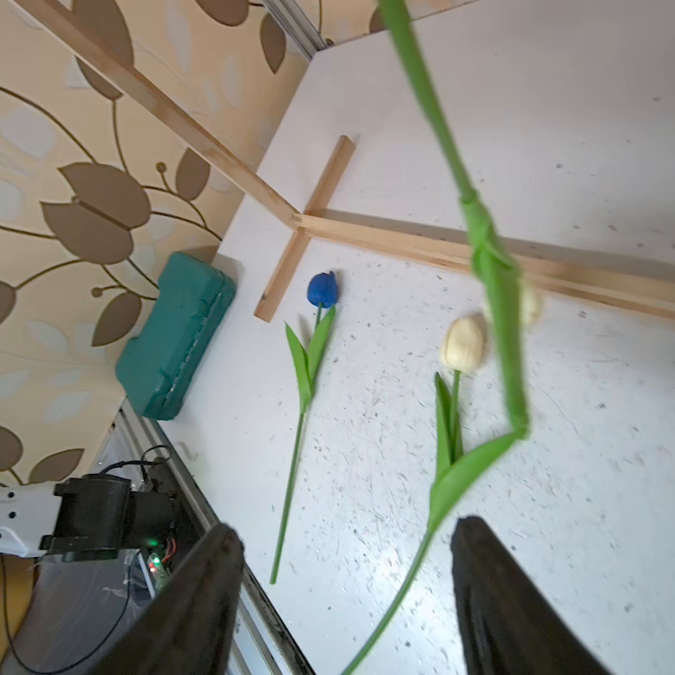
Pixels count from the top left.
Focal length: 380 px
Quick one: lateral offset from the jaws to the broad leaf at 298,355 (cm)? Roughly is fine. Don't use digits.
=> five centimetres to the left
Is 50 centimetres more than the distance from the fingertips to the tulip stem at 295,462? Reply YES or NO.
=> YES
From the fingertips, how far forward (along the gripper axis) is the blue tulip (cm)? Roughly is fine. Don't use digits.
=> thirty-seven centimetres
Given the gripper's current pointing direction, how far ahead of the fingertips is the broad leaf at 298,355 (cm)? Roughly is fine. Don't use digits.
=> thirty-three centimetres
